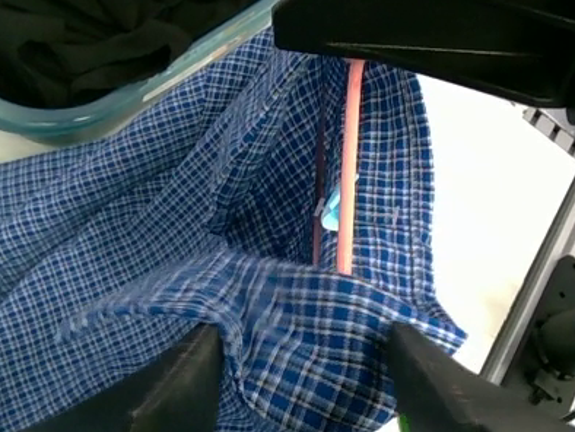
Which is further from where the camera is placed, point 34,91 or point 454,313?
point 454,313

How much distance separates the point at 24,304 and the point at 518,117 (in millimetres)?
552

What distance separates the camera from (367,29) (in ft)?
0.506

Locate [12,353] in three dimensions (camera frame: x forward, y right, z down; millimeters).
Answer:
(356, -172, 87)

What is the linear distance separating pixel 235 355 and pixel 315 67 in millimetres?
112

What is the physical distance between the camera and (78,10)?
47.6 centimetres

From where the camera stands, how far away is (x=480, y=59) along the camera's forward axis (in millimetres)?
152

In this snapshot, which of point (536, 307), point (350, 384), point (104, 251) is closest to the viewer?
point (350, 384)

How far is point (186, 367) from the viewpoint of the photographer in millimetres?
107

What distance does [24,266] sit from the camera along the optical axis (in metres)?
0.383

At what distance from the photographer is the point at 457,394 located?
9.1cm

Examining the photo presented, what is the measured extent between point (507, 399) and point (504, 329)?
492 millimetres

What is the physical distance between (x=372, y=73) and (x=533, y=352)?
431 millimetres

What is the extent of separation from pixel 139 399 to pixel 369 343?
72 millimetres

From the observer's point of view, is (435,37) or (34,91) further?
(34,91)

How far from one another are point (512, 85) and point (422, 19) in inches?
1.18

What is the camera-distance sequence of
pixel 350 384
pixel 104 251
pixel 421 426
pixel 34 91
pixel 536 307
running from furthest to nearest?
pixel 536 307 → pixel 34 91 → pixel 104 251 → pixel 350 384 → pixel 421 426

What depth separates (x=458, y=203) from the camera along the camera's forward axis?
585 mm

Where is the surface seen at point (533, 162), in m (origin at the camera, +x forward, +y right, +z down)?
(0.635, 0.278, -0.060)

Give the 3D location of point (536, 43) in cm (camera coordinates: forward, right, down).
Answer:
(14.6, 6.4, -4.4)

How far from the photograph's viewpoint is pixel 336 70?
201 millimetres

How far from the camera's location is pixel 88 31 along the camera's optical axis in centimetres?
48.2

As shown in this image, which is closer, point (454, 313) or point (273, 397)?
point (273, 397)
